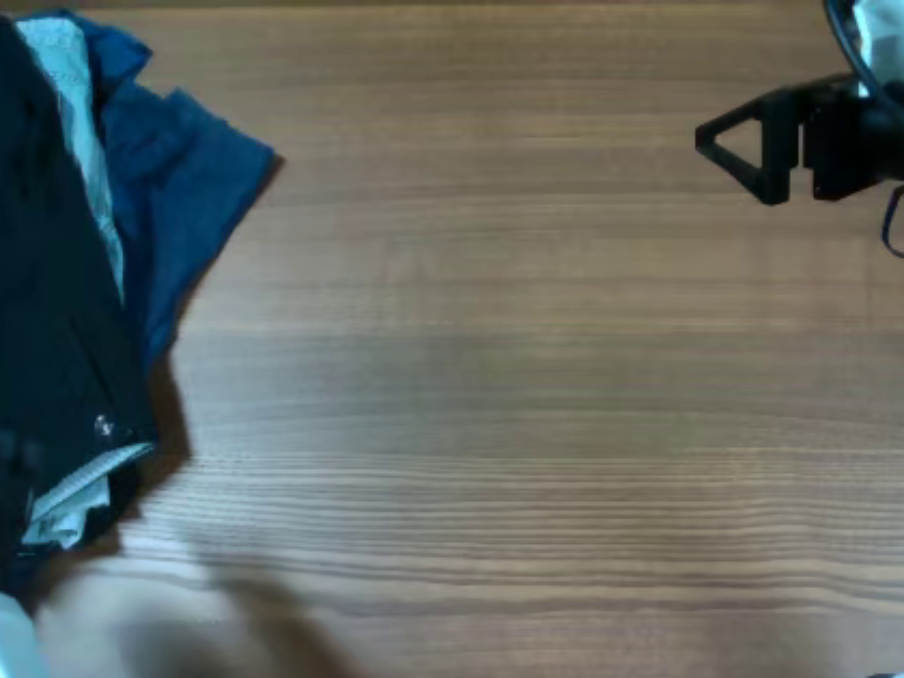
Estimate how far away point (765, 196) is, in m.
0.59
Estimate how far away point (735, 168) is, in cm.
61.7
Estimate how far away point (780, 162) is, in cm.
57.3
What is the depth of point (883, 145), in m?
0.57
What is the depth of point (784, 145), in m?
0.57
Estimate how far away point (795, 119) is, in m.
0.57
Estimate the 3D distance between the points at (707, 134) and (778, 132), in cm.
7.2
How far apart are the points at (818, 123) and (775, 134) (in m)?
0.03
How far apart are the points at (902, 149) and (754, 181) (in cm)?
8.6
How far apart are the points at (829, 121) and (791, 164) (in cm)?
3.2
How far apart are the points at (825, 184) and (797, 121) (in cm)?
4.0
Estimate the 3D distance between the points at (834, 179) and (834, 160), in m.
0.01
